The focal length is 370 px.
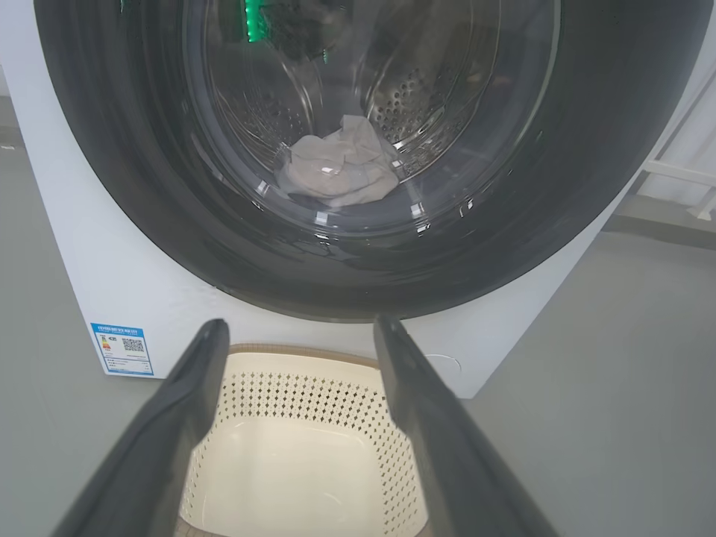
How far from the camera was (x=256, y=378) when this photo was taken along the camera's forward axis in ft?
1.498

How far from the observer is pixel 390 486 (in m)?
0.457

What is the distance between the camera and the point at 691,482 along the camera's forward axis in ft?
1.908

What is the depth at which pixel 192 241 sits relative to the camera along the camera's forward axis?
0.314m

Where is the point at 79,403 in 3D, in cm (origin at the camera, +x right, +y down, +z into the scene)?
(-36.7, 18.0, 43.7)

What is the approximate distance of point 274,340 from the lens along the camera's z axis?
0.449 meters

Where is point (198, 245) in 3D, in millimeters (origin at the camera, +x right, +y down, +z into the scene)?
(-145, -21, 317)

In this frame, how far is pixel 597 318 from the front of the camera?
2.873ft

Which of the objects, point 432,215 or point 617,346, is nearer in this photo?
point 432,215

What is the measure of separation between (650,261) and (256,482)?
127.1 centimetres

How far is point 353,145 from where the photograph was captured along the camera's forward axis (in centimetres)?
38.5

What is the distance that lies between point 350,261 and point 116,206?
0.743 ft

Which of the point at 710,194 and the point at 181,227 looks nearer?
the point at 181,227

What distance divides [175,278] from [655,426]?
0.787 meters

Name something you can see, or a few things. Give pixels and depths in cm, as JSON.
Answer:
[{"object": "clothes", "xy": [341, 168], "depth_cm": 38.1}]

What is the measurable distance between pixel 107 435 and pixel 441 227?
464mm

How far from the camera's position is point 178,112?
274 mm

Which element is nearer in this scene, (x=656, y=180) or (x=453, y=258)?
(x=453, y=258)
